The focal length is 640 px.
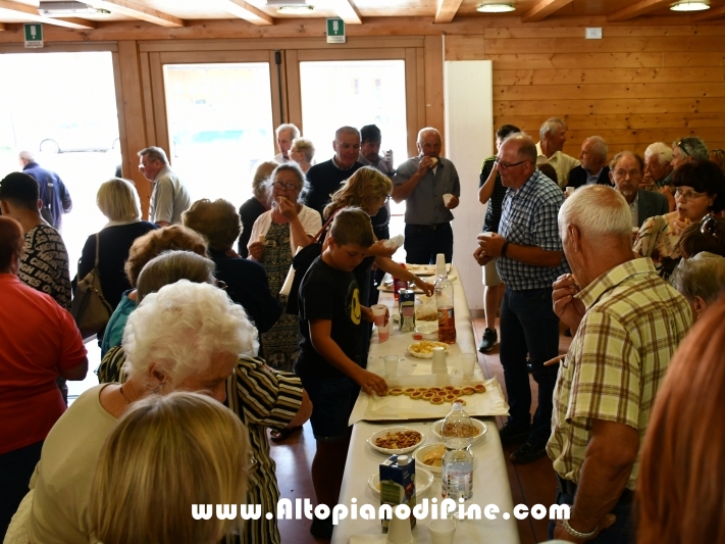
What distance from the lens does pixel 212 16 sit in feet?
19.7

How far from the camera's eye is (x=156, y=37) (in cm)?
626

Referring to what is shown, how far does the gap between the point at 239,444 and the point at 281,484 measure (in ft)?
8.15

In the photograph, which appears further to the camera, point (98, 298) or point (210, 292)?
point (98, 298)

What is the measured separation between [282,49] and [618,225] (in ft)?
17.1

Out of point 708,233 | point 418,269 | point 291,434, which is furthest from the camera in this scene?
point 418,269

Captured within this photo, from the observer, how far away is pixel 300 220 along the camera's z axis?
3.72 meters

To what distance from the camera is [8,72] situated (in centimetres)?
660

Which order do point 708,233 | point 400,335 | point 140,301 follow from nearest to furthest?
point 140,301 < point 708,233 < point 400,335

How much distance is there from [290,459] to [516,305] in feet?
4.99

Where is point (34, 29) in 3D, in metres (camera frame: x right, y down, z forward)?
(-3.13, -2.31, 6.24)

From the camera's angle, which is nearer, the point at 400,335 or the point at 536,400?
the point at 400,335

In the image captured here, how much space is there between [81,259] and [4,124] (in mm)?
4436

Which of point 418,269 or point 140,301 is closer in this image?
point 140,301

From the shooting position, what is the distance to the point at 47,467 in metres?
1.28

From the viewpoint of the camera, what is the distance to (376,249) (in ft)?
11.0

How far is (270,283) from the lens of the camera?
3.60m

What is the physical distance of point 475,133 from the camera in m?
6.01

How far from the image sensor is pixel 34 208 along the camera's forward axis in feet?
10.4

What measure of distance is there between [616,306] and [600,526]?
0.56 meters

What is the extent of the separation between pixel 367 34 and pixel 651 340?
5.29m

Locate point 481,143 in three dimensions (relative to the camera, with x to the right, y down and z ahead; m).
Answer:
(1.12, -1.21, 6.03)

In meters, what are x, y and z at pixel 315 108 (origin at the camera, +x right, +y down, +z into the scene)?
(-0.47, -1.64, 6.50)
